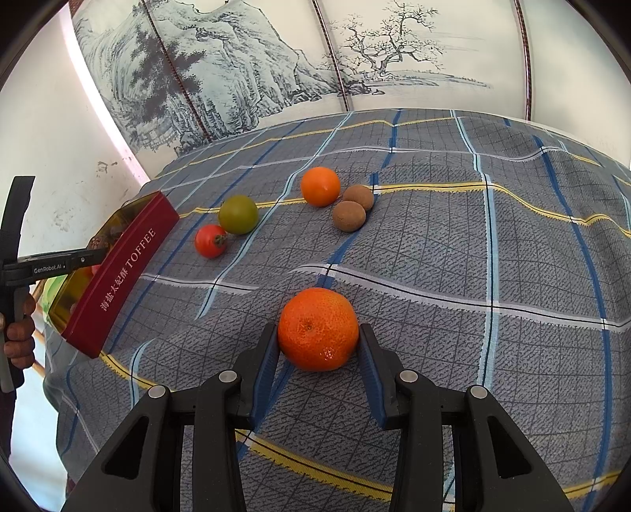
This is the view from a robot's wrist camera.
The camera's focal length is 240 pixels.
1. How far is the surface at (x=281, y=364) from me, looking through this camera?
12.7 cm.
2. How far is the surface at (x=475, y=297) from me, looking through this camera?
12.1 cm.
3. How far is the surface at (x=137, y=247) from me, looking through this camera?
23.7 cm.
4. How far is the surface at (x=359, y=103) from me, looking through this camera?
52.9 cm.
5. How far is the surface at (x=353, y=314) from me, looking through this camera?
11.3 cm.
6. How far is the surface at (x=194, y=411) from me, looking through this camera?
6.3 cm.
